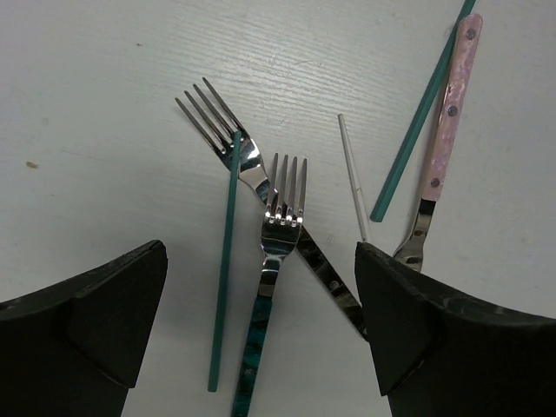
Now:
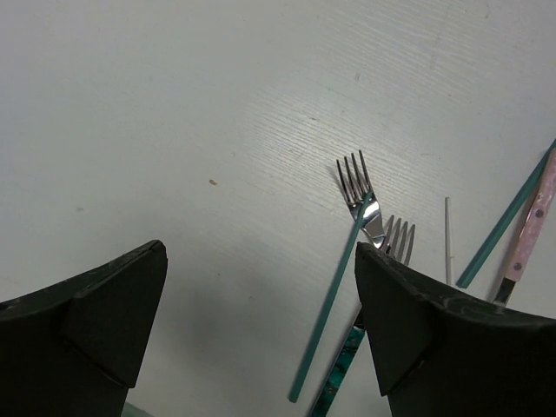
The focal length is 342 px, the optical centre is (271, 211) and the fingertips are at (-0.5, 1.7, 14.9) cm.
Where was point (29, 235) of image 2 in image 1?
out of view
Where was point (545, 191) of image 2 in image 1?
[456, 80]
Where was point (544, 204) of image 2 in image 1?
[456, 98]
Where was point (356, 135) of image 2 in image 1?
[204, 56]
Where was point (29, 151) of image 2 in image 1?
out of view
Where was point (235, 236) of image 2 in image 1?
[88, 226]
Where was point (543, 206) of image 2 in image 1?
[456, 100]
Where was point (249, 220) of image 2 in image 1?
[97, 202]
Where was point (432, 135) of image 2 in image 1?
[305, 32]
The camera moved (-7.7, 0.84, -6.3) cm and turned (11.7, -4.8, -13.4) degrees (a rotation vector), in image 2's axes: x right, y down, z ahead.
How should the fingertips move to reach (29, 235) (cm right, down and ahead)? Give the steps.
Same point in image 1: out of view, so can't triangulate
Estimated depth ≈ 30.0 cm
Right of the camera ≈ -21.5 cm
Down from the camera ≈ 2.1 cm
Offset = (right, down, depth) - fingertips = (-21.5, 2.1, 30.0) - (-0.5, 1.7, 14.9) = (-21.0, 0.4, 15.1) cm
If I closed now, would that point be between the fingertips? no
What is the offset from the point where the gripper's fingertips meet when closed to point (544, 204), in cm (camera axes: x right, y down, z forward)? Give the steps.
Same point in image 1: (456, 98)
Lens distortion: small
With the camera's turn undone = (456, 98) rotated by (-11.7, 4.8, 13.4) degrees = (502, 216)
Parallax in x = 502 - 544 = -42 px
Pixels from centre = 502 - 271 = 231 px
Depth = (focal length × move right - pixels from centre × move ahead) / parallax = (342 × (-7.7) - 231 × (-6.3)) / (-42) = (-2633.4 - (-1455.3)) / (-42) = -1178.1 / (-42) = 28.0 cm
Right of the camera ≈ 22.7 cm
Down from the camera ≈ -0.6 cm
Offset = (right, down, depth) - fingertips = (22.7, -0.6, 28.0) - (-0.5, 1.7, 14.9) = (23.2, -2.3, 13.1) cm
If I closed now, would that point be between the fingertips? no
